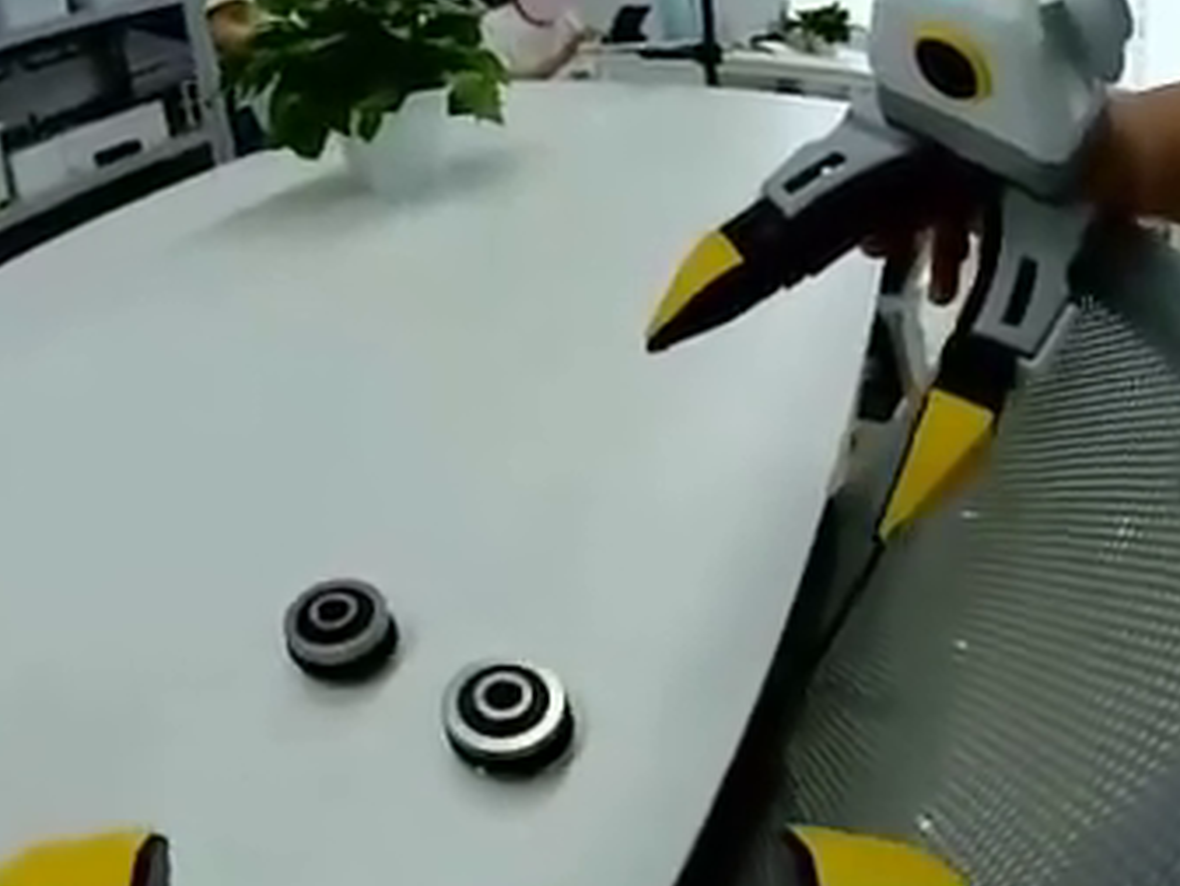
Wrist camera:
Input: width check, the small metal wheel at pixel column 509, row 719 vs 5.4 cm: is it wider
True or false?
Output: false
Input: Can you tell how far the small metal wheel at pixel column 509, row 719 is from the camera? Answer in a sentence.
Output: The distance between the lens and the small metal wheel at pixel column 509, row 719 is 23.5 cm.
